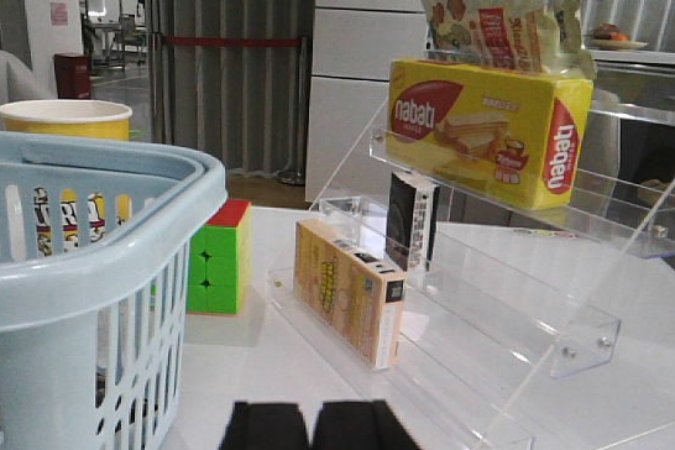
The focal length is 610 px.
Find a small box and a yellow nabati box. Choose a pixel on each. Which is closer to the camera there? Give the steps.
Small box: at (350, 287), depth ~ 51.1 cm
Yellow nabati box: at (498, 132), depth ~ 45.9 cm
Comparison: 45.9 < 51.1
Closer to the camera: yellow nabati box
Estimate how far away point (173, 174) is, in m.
0.387
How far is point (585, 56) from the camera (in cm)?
46.2
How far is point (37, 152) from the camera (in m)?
0.401
